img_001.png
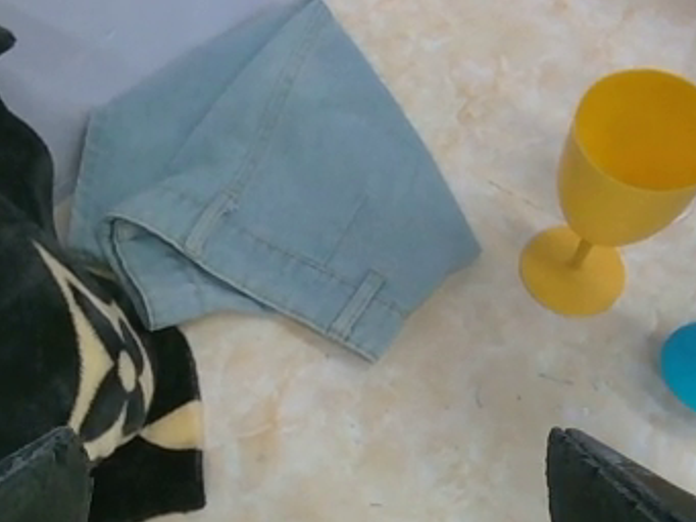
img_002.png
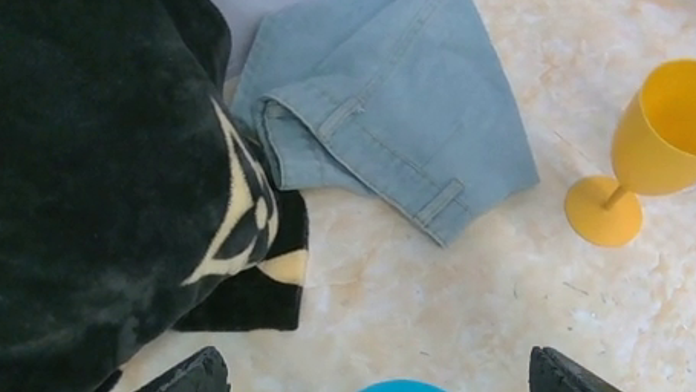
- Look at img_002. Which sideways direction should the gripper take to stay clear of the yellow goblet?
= left
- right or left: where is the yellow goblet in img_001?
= right
